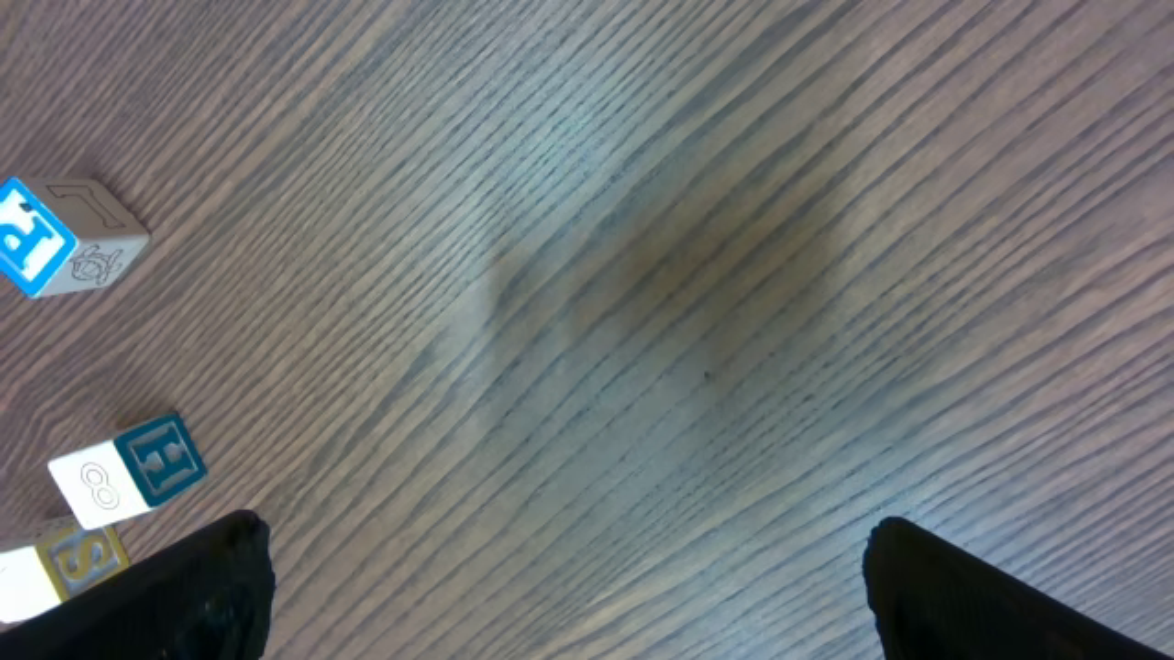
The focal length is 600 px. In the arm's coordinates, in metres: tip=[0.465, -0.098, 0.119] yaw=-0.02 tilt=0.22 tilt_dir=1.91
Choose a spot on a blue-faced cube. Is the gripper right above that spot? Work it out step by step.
Blue-faced cube: at (76, 237)
Going straight down, the gripper lands at: (611, 348)
Error right in the image: about -0.185 m
Error up in the image: about 0.039 m
Image right, in the arm's axes = (cos(yaw), sin(yaw)) = (cos(-0.02), sin(-0.02)) = (1.000, -0.020)
Image up, in the arm's axes = (-sin(yaw), cos(yaw)) = (0.020, 1.000)
Move = error right * image right + error up * image up = -0.185 * (1.000, -0.020) + 0.039 * (0.020, 1.000) = (-0.184, 0.043) m
Target = tip + move = (0.465, -0.098) + (-0.184, 0.043) = (0.281, -0.055) m
Length of the move = sqrt((-0.184)^2 + 0.043^2) = 0.189 m
Lined up (within 0.02 m)? 0.189 >= 0.02, so no
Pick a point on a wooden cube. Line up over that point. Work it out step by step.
Wooden cube: at (63, 558)
Going straight down, the gripper lands at: (611, 348)
Error right in the image: about -0.220 m
Error up in the image: about -0.091 m
Image right, in the arm's axes = (cos(yaw), sin(yaw)) = (cos(-0.02), sin(-0.02)) = (1.000, -0.020)
Image up, in the arm's axes = (-sin(yaw), cos(yaw)) = (0.020, 1.000)
Move = error right * image right + error up * image up = -0.220 * (1.000, -0.020) + (-0.091) * (0.020, 1.000) = (-0.222, -0.087) m
Target = tip + move = (0.465, -0.098) + (-0.222, -0.087) = (0.243, -0.185) m
Length of the move = sqrt((-0.222)^2 + (-0.087)^2) = 0.238 m
Lined up before the move (within 0.02 m)? 0.238 >= 0.02, so no
